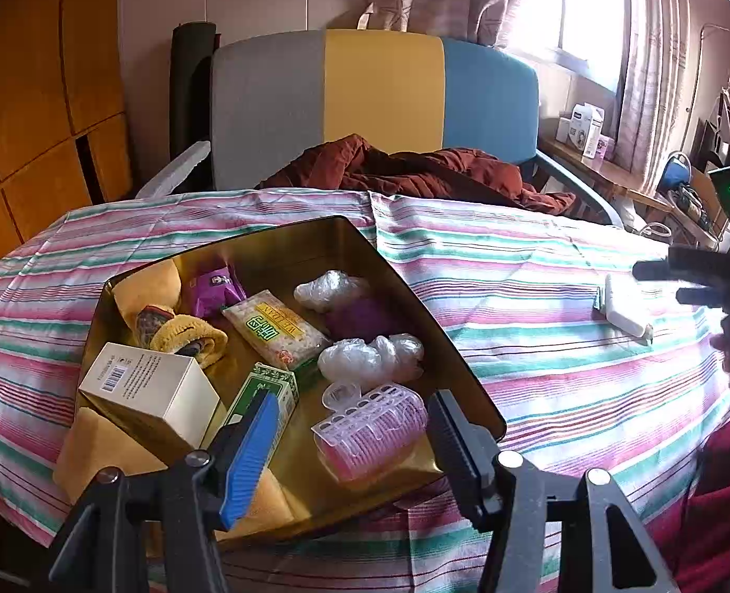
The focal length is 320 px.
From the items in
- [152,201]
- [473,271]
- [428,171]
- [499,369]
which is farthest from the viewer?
[428,171]

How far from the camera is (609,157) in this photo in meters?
1.16

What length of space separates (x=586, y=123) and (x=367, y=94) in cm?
95.2

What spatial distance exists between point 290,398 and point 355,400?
46 millimetres

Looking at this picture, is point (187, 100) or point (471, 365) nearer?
point (471, 365)

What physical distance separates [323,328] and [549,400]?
0.702ft

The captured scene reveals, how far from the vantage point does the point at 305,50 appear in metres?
0.78

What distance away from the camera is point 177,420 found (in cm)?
16.8

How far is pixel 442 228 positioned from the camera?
0.45 m

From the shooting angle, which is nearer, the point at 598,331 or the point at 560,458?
the point at 560,458

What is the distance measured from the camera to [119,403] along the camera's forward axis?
0.525ft

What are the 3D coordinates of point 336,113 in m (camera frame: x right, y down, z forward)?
(-0.082, -0.567, 0.882)

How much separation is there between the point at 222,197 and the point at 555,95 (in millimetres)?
1496

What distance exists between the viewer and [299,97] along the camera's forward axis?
0.85 metres

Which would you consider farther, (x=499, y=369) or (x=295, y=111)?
(x=295, y=111)

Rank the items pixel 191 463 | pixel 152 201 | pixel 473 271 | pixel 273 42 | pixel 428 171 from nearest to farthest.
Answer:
pixel 191 463 → pixel 473 271 → pixel 152 201 → pixel 428 171 → pixel 273 42

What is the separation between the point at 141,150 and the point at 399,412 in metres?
1.53

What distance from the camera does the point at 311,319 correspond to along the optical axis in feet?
0.97

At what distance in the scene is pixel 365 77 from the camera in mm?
833

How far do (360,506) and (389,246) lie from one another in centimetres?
30.8

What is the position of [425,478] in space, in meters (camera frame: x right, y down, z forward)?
(0.043, 0.125, 0.195)

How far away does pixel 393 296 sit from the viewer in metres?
0.28

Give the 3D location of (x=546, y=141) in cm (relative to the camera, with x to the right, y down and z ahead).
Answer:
(80.1, -68.6, 113.6)
